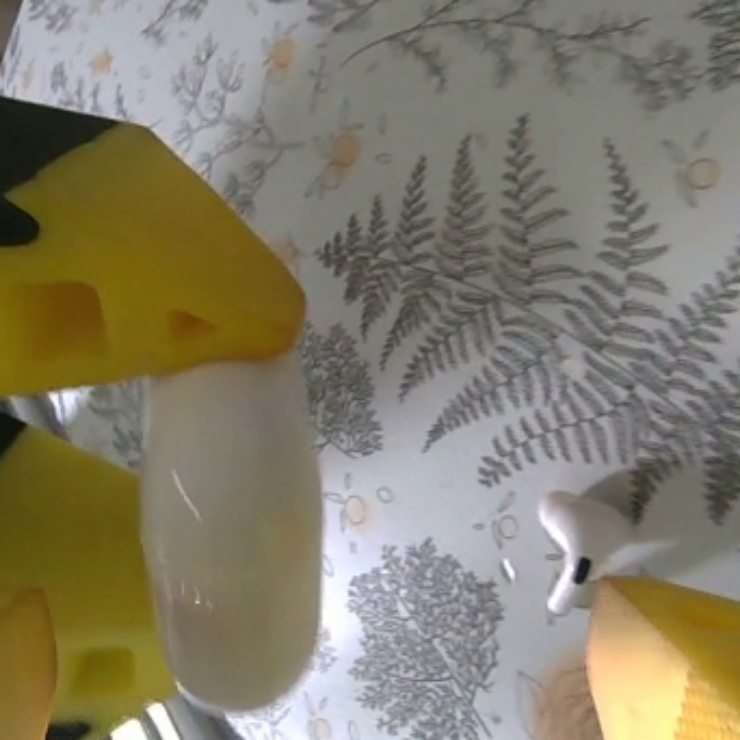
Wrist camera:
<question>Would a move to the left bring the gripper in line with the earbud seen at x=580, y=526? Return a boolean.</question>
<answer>false</answer>
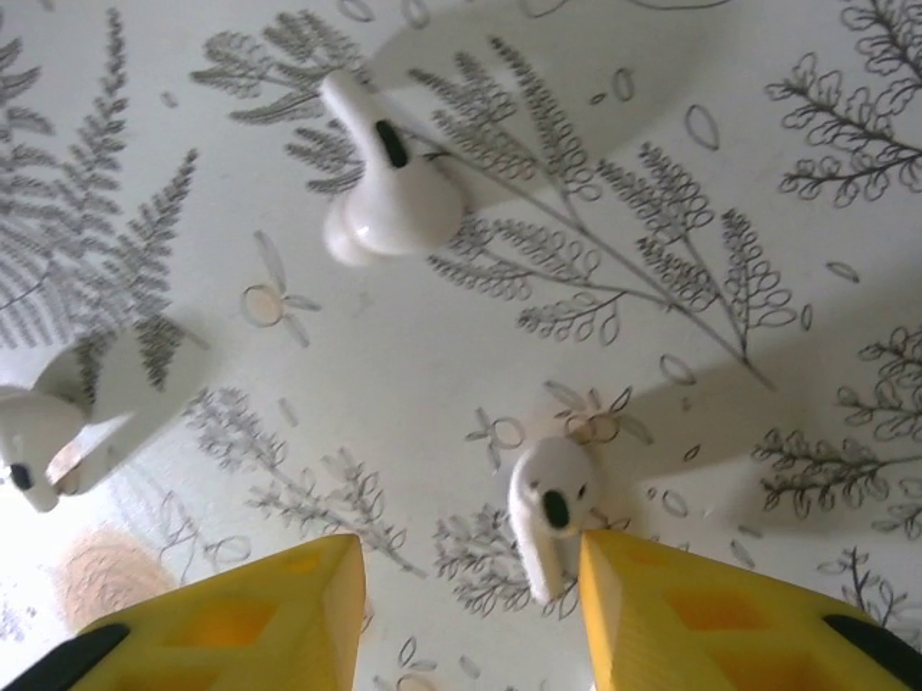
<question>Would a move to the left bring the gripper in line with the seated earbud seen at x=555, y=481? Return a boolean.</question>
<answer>false</answer>
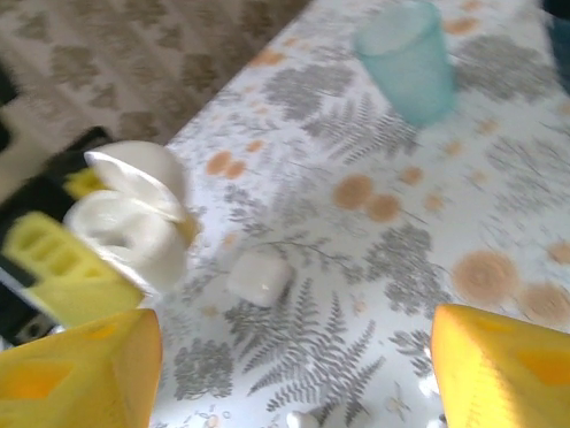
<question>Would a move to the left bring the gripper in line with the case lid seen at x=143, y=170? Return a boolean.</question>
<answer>true</answer>
